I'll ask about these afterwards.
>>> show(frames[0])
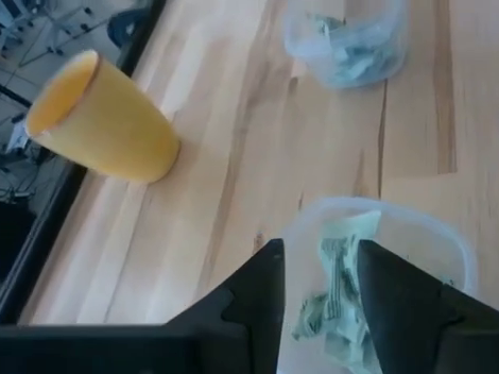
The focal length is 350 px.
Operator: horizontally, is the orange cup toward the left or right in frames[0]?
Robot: left
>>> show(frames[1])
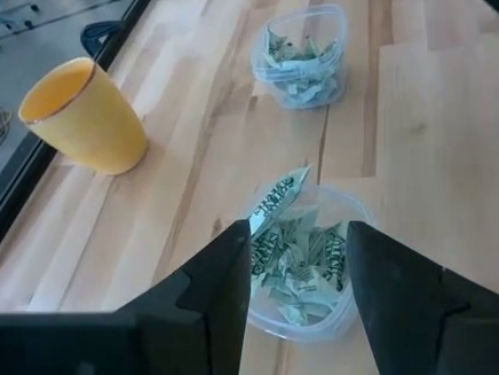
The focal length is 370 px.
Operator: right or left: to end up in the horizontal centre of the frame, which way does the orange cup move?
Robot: right
